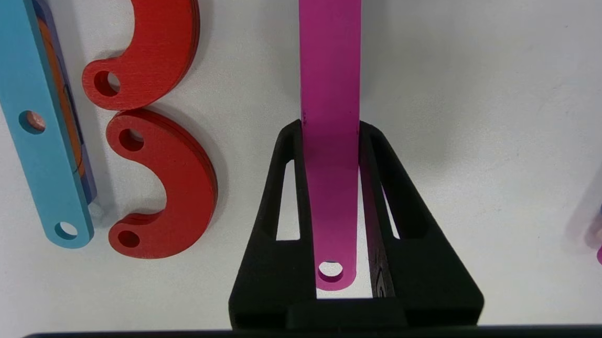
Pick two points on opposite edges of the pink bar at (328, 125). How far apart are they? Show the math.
Physical span ≈ 1.8 cm
Edge pixels: (302, 125), (358, 125)
Span in pixels = 358 − 302 = 56 px
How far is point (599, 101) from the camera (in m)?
0.128
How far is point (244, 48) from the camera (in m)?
0.125
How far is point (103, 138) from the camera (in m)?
0.140
